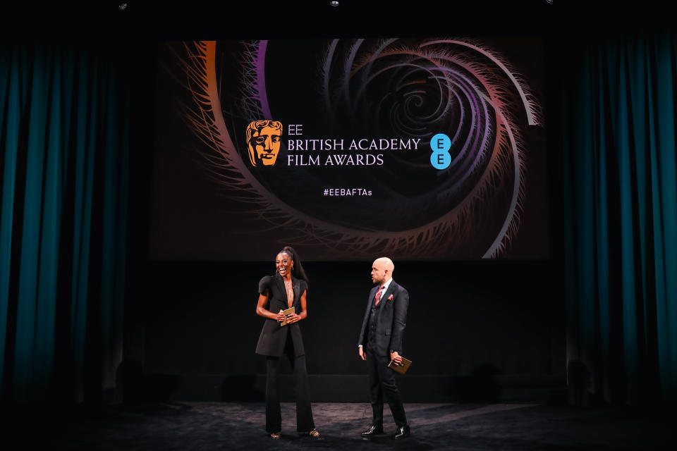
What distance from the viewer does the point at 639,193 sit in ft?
17.1

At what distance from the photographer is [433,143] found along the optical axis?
17.6 feet

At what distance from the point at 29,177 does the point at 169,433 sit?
2924 millimetres

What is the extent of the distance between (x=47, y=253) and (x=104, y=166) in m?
1.02

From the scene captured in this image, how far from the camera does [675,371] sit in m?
4.99

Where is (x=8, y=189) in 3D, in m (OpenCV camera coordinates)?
(-3.22, -0.35, 5.20)

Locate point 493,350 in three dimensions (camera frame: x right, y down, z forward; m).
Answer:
(1.58, 1.27, 5.41)

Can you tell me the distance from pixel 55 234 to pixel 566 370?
5251mm

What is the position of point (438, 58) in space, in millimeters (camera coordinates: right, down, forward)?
(1017, -1706, 5438)

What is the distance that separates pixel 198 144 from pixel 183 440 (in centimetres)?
285

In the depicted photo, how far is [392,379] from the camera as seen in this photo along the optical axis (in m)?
3.88

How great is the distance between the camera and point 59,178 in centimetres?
534

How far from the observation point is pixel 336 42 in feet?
18.0

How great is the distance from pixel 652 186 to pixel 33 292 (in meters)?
6.08

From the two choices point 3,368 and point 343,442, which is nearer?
point 343,442

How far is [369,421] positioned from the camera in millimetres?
4543

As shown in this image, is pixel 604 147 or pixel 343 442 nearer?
pixel 343 442

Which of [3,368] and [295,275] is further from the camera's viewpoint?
[3,368]

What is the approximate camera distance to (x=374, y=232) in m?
5.27

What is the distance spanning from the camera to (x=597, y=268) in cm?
529

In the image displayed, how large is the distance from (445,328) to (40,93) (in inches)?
187
